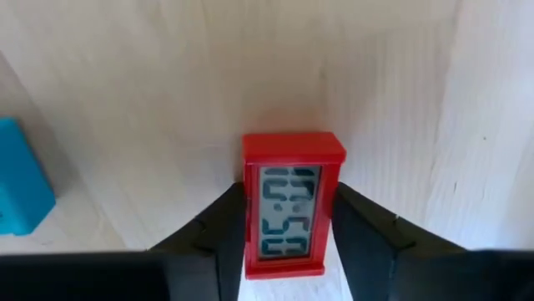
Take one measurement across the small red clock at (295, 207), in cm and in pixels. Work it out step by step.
Actual span ≈ 6.0 cm
Edge pixels: (294, 132), (296, 276)
Span in the image = sqrt((296 - 294)^2 + (276 - 132)^2) = 144 px
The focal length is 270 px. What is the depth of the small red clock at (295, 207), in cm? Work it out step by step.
Distance from the camera = focal length * actual span / span in the image = 270 * 6.0 / 144 = 11.2 cm
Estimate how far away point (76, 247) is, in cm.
11.3
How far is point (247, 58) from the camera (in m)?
0.09
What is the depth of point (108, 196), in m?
0.10
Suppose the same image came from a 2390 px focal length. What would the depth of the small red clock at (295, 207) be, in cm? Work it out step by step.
Distance from the camera = focal length * actual span / span in the image = 2390 * 6.0 / 144 = 99.6 cm
